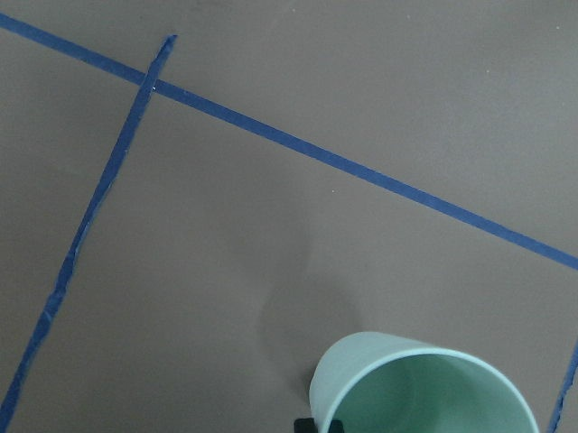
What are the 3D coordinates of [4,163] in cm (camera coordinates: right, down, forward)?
(-19.5, -3.8, 28.6)

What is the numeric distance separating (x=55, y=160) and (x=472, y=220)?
313 millimetres

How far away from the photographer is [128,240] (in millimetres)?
297

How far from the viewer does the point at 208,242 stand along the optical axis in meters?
0.304

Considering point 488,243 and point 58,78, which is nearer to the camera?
point 58,78

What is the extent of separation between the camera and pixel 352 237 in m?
0.319

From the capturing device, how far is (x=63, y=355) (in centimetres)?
28.9

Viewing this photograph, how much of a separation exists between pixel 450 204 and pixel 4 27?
0.348 m

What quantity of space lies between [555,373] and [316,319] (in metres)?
0.204

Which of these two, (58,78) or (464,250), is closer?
(58,78)

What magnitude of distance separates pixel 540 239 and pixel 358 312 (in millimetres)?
162

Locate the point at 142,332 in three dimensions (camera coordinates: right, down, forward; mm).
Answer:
(-104, 81, 297)

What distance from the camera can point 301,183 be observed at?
0.314 m

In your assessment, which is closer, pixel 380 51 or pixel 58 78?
pixel 58 78

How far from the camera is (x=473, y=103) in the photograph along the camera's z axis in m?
0.334

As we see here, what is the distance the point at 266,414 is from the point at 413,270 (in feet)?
0.506

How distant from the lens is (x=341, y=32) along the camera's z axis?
0.320 meters

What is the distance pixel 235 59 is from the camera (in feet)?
1.013

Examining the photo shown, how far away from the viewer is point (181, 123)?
0.303 m

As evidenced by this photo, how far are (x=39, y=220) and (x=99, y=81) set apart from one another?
0.347 ft

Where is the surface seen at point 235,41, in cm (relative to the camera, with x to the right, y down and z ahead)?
(-4.0, -13.1, 30.9)
